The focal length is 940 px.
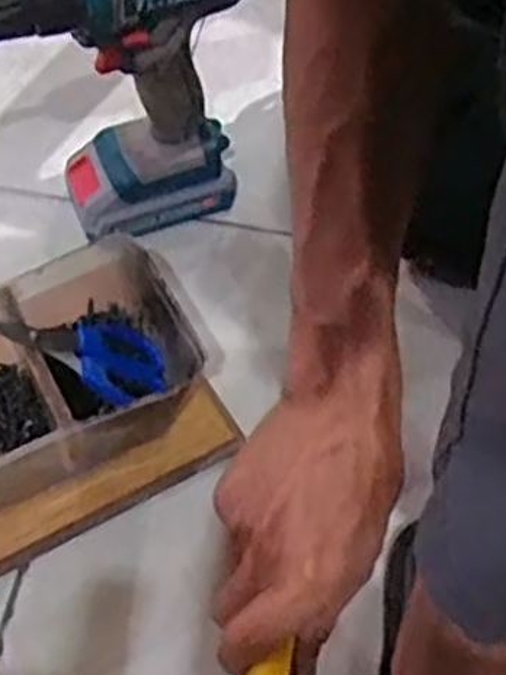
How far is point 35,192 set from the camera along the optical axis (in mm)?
694

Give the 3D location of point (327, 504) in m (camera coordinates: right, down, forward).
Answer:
(0.032, 0.071, 0.405)

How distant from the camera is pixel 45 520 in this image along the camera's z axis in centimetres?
55.3

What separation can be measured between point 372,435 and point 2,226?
375 mm

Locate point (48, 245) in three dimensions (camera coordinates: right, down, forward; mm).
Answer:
(-151, -68, 682)

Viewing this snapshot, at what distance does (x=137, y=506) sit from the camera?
562 mm

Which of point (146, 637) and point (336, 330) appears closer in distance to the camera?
point (336, 330)

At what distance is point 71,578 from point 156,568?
0.049m

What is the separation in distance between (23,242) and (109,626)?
0.962 ft

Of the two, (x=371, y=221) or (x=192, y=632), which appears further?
(x=192, y=632)

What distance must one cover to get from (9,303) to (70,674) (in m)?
0.209

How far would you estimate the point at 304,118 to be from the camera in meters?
0.422

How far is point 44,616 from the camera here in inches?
20.82

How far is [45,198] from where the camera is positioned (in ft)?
2.272

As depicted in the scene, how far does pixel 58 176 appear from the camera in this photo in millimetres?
699

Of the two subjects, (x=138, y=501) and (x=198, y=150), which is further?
(x=198, y=150)

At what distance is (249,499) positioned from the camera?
16.32 inches

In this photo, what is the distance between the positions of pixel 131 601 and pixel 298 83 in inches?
11.77

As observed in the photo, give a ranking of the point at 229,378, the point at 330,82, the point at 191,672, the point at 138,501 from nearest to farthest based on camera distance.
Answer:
1. the point at 330,82
2. the point at 191,672
3. the point at 138,501
4. the point at 229,378

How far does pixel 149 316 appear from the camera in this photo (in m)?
0.579

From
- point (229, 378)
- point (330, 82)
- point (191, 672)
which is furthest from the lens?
point (229, 378)

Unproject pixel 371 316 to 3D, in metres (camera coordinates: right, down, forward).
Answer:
(0.053, -0.010, 0.427)

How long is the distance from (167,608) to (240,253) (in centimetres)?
25.1
